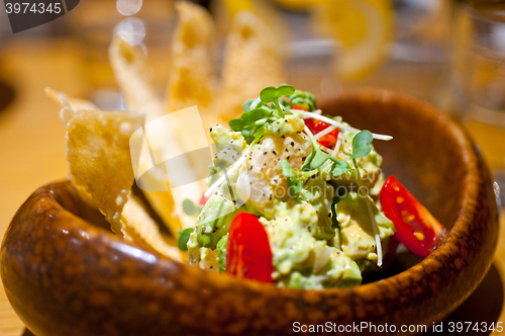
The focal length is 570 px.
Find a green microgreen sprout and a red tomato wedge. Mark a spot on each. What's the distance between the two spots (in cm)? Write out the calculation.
Green microgreen sprout: at (360, 153), depth: about 20.0 cm
Red tomato wedge: at (410, 219), depth: about 21.3 cm
Offset in the image plane: about 3.2 cm
Depth offset = 21.3 - 20.0 = 1.3 cm
Straight-line distance = sqrt(offset in the image plane^2 + depth offset^2) = sqrt(3.2^2 + 1.3^2) = 3.5 cm
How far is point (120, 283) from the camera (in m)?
0.157
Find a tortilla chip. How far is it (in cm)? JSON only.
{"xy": [102, 159], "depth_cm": 20.8}
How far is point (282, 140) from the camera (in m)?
0.194
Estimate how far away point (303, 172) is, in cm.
19.4
